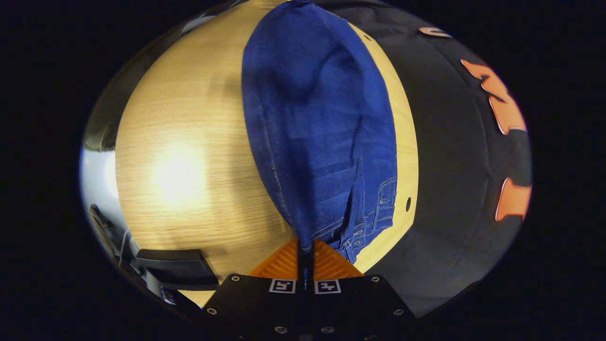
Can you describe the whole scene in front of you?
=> Through a round fisheye view, I see a blue denim garment lying on a light wood-grain tabletop, with my gripper's orange fingers at its near end. Beyond the table's edge on the right is a black surface with orange shapes on it, and a black object sits on the left near the bottom. The corners of the picture are dark.
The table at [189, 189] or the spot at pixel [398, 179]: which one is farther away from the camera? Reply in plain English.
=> As for the table at [189, 189] and the spot at pixel [398, 179], the farther away is the spot at pixel [398, 179].
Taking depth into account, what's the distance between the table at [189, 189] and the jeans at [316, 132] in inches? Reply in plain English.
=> A string stretched from the table at [189, 189] to the jeans at [316, 132] would measure 5.4in.
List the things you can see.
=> A blue denim garment, a wood-grain table, a black surface with orange shapes, a black object on the left, and a gripper with orange fingers and two square black-and-white markers.
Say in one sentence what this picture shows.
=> It shows a gripper with orange fingers at the end of a piece of blue denim clothing on a light wooden-looking table, beside a black surface with orange markings.
